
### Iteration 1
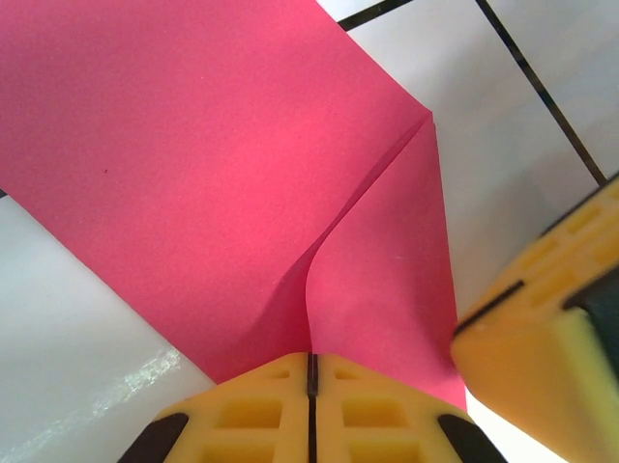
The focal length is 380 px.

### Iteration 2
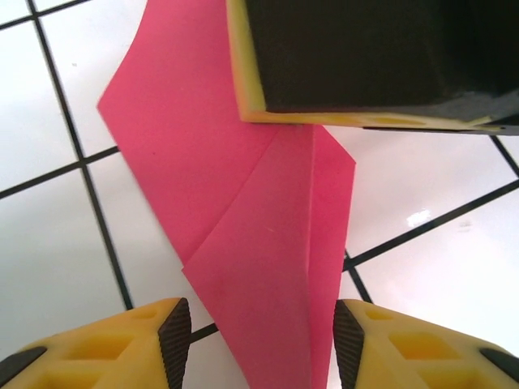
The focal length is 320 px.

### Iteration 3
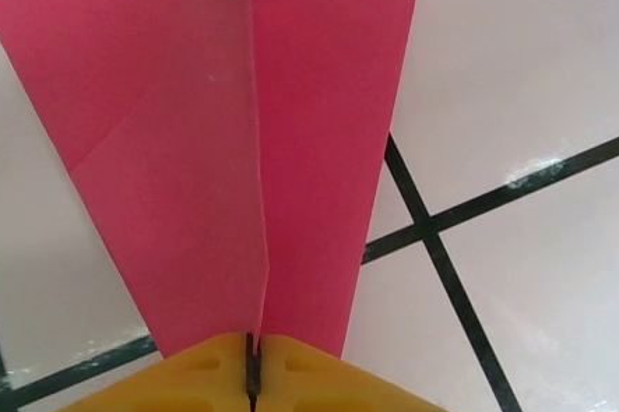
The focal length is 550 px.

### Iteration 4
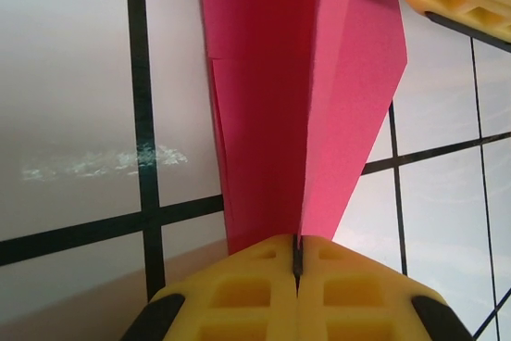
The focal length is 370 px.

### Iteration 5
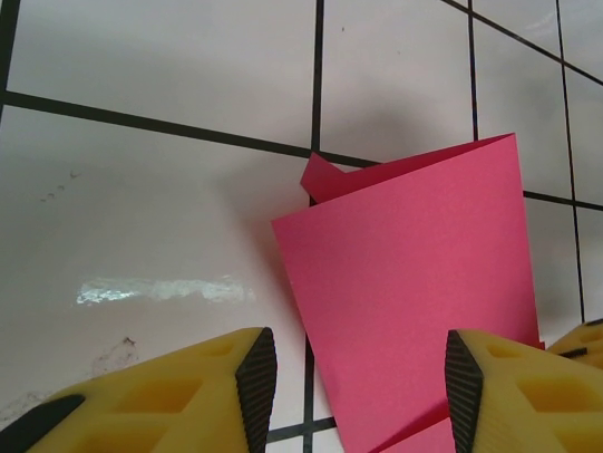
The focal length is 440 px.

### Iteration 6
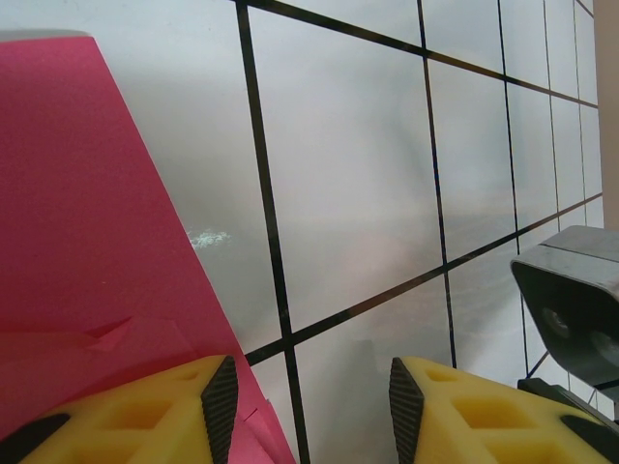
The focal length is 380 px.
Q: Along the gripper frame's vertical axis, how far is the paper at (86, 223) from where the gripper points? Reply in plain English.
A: The gripper's vertical error to the paper at (86, 223), expressed in its own frame, is 0.040 meters up.
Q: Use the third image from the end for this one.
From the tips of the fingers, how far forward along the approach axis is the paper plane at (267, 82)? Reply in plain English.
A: The gripper's remaining advance to be level with the paper plane at (267, 82) is 0.022 meters.
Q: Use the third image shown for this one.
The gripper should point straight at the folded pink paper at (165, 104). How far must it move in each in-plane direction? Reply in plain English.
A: The end effector points straight at the folded pink paper at (165, 104) after shifting 0.021 meters to the left and 0.027 meters up.
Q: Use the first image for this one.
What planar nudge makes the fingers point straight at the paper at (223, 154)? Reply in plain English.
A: To aim the arm at the paper at (223, 154), jog it 0.024 meters to the left and 0.046 meters up.
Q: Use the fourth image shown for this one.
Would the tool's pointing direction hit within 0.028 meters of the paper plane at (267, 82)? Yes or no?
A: no
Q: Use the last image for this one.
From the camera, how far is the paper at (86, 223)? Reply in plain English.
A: The range from the camera to the paper at (86, 223) is 0.078 meters.
